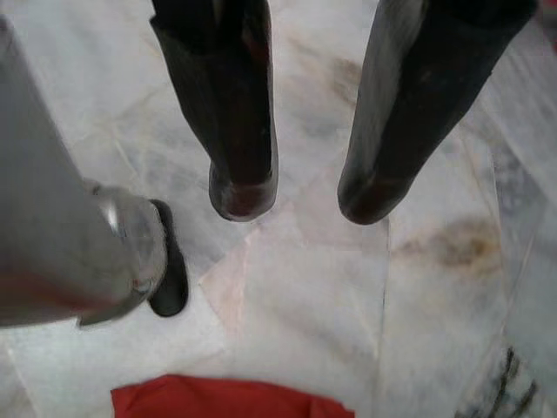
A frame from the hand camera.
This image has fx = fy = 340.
Measured in 3D, the distance from the surface at (407, 279) to the surface at (31, 355) is sixty-four centimetres.
The distance between the lens and the surface at (357, 393) is fifty-nine centimetres.
Between the surface at (452, 231) and the surface at (256, 300), the one that comes first in depth is the surface at (256, 300).
The surface at (31, 355) appears at a camera distance of fifty-two centimetres.
Ranking the surface at (407, 279) and the surface at (33, 377) by depth, the farther comes out as the surface at (407, 279).
From the viewpoint of this photo, the surface at (445, 172) is seventy-one centimetres away.
Measured in 3D, the distance from the surface at (445, 172) to the surface at (452, 231) is twelve centimetres.
